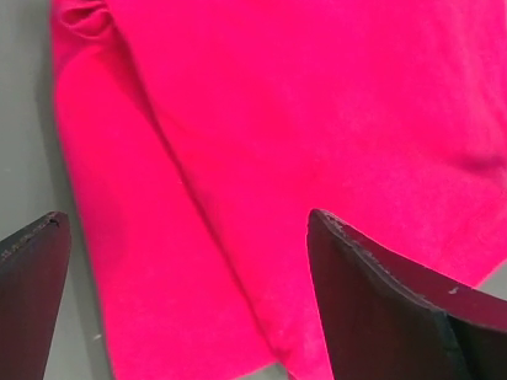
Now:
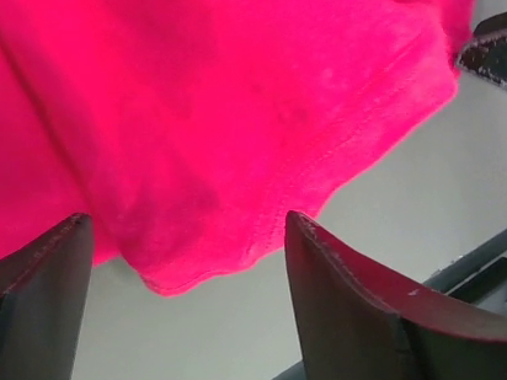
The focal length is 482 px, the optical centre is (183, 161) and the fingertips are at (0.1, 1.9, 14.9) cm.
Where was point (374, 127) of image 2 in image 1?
[467, 266]
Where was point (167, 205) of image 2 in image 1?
[314, 324]
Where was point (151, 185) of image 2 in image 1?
[303, 309]
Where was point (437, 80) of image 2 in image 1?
out of view
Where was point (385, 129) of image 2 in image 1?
[475, 268]
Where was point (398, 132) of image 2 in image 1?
[484, 270]
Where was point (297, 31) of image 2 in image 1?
[403, 201]
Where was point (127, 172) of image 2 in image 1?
[285, 299]
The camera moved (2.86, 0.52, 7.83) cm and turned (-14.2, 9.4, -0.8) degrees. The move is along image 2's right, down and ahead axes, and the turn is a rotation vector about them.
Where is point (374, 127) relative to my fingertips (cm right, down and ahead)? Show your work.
Match in image 1: (467, 266)
Lens distortion: too large to triangulate
Estimated depth ~ 17.0 cm
Right of the camera = (x - centre x) * depth / focal length = (374 - 183) * 17.0 / 482 = 6.7 cm
Down from the camera = (y - centre y) * depth / focal length = (127 - 161) * 17.0 / 482 = -1.2 cm
Offset = (right, down, depth) - fingertips = (6.7, -1.2, 17.0) - (0.1, 1.9, 14.9) = (6.6, -3.1, 2.1) cm
Between the fingers? no
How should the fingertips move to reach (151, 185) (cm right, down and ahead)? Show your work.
Match in image 1: (303, 309)
Lens distortion: small
With the camera's turn undone = (303, 309) rotated by (14.2, -9.4, 0.8) degrees = (217, 184)
Disparity in x = 217 - 151 = 66 px
Pixels from centre = 217 - 183 = 34 px
Depth = (focal length * move right - pixels from centre * move ahead) / disparity = (482 * 2.86 - 34 * 7.83) / 66 = (1378.52 - 266.22) / 66 = 1112.3 / 66 = 16.9 cm
Right of the camera = (x - centre x) * depth / focal length = (151 - 183) * 16.9 / 482 = -1.1 cm
Down from the camera = (y - centre y) * depth / focal length = (185 - 161) * 16.9 / 482 = 0.8 cm
Offset = (right, down, depth) - fingertips = (-1.1, 0.8, 16.9) - (0.1, 1.9, 14.9) = (-1.2, -1.1, 2.0) cm
Between the fingers? no
